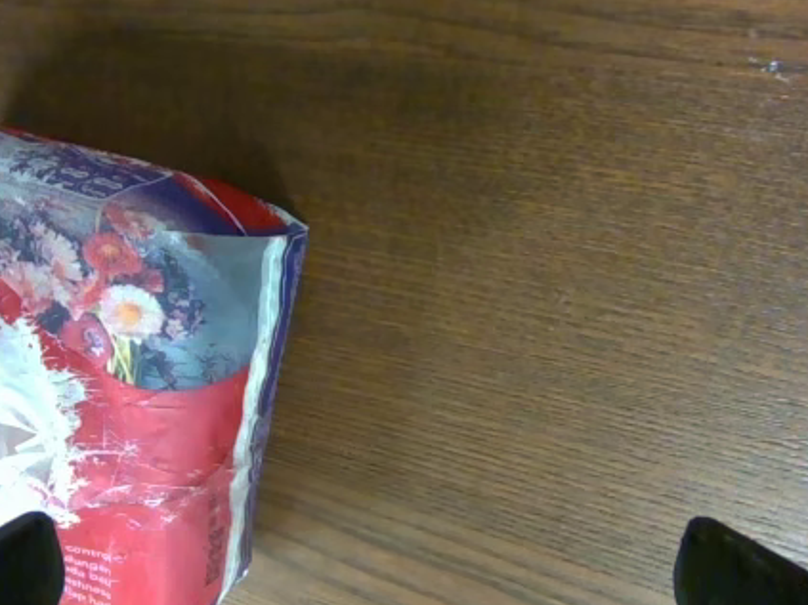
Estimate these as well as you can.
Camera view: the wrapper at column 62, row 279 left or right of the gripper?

Left

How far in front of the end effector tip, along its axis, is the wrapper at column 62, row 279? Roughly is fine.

0.06 metres

